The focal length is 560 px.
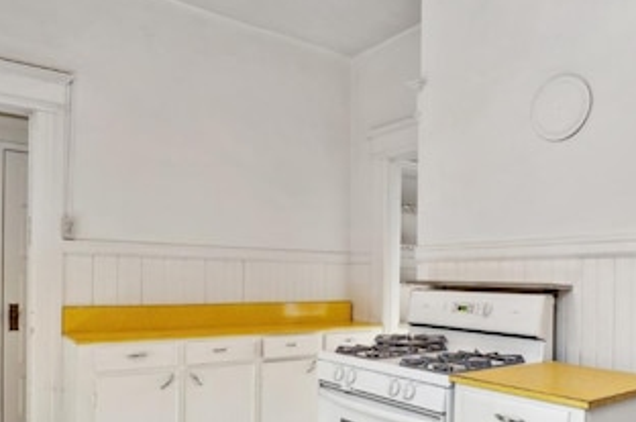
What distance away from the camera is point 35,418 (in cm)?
293

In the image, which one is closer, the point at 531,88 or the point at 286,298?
the point at 531,88

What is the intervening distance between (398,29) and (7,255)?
3012 mm

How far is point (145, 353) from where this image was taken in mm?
2804

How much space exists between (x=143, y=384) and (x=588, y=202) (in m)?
2.24

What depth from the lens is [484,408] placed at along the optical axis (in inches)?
64.2

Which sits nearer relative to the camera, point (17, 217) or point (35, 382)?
point (35, 382)

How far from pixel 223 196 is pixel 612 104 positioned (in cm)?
233

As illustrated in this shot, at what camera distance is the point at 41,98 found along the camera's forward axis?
10.2ft

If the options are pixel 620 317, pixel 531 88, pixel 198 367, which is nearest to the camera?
pixel 620 317

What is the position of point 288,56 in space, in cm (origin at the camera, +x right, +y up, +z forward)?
(-19, 103, 408)

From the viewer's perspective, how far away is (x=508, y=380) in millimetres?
1688

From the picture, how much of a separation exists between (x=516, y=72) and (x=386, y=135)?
1429mm

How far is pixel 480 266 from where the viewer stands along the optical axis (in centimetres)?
265

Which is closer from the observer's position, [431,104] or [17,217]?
[431,104]

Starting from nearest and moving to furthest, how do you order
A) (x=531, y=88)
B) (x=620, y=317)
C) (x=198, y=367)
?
(x=620, y=317) < (x=531, y=88) < (x=198, y=367)

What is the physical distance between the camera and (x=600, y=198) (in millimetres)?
2175

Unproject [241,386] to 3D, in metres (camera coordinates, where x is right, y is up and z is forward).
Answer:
(-0.42, -1.00, 3.08)

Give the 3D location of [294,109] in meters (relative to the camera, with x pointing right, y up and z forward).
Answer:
(-0.15, 0.68, 4.06)

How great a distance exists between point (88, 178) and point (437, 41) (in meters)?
2.02

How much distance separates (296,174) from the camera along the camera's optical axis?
13.2ft

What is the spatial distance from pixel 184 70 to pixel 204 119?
0.30 m

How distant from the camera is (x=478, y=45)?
2790 mm
